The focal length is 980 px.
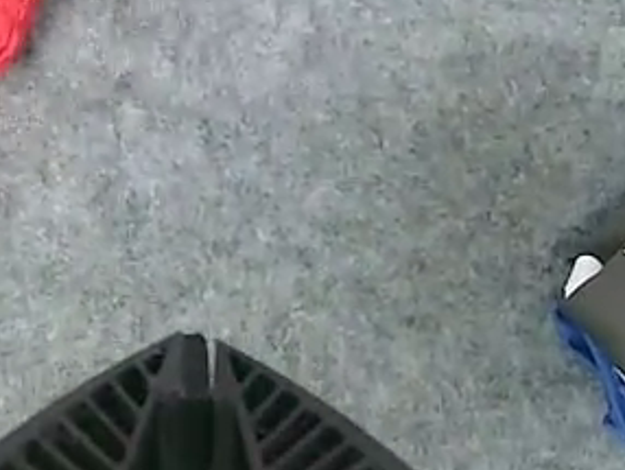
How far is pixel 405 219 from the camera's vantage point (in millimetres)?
292

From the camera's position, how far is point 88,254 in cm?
27.2

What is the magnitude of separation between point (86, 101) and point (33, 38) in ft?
0.075

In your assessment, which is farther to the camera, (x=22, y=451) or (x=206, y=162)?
(x=206, y=162)

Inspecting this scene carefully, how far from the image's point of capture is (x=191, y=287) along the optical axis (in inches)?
10.93

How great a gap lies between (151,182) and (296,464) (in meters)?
0.178

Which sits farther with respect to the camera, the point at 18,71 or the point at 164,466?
the point at 18,71

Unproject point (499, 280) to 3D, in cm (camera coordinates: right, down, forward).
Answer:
(5.6, 1.4, 29.8)

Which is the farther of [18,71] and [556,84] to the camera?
[556,84]

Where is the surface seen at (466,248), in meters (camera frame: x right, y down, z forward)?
(0.046, 0.004, 0.296)

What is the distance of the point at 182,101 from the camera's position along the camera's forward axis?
0.917 feet

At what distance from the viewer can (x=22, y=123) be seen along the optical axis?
0.270 metres

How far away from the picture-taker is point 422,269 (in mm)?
293

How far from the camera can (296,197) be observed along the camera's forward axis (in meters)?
0.285

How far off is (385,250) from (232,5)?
3.32 inches

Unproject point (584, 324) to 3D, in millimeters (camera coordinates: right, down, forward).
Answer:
(71, 23, 262)

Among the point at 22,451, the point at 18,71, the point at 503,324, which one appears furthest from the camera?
the point at 503,324

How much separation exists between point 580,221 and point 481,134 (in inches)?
1.61

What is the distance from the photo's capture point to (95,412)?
0.383ft

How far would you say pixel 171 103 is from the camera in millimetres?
279

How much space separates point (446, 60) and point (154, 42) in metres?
0.088

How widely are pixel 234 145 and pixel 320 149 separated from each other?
0.025 m

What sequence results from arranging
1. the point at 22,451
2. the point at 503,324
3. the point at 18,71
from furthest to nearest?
the point at 503,324
the point at 18,71
the point at 22,451
